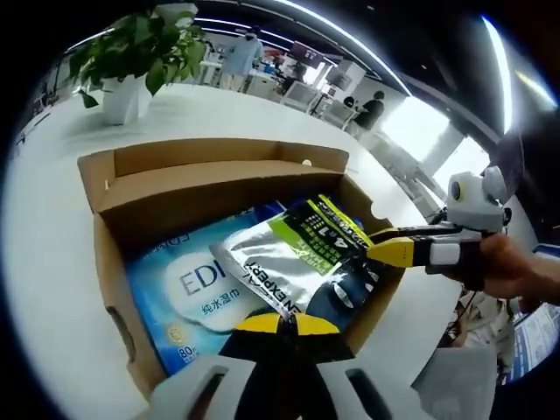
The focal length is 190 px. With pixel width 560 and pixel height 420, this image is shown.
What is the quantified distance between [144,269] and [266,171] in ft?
0.492

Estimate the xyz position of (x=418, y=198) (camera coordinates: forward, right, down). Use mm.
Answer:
(1860, 1620, -377)

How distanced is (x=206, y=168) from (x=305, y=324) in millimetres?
199

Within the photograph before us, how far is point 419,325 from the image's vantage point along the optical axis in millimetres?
257

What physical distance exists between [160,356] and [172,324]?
28mm

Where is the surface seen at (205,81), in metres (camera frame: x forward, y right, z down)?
(2.160, -1.426, -2.509)

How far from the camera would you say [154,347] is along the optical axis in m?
0.078

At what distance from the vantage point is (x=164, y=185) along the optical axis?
0.371 ft

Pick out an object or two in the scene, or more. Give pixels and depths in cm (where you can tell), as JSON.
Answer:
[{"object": "potted green plant", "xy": [132, 52]}, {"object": "open cardboard shoe box", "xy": [210, 159], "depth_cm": 25.4}]

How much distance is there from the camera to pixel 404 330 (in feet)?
0.774

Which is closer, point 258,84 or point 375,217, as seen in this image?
point 375,217

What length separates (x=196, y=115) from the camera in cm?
38.5

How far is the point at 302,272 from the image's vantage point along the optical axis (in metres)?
0.140

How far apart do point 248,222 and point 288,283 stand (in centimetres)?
7.5

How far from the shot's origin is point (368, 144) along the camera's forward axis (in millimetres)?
3914

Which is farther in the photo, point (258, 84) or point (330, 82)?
point (330, 82)

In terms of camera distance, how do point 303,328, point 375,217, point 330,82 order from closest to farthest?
point 303,328 < point 375,217 < point 330,82

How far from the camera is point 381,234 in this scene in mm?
201
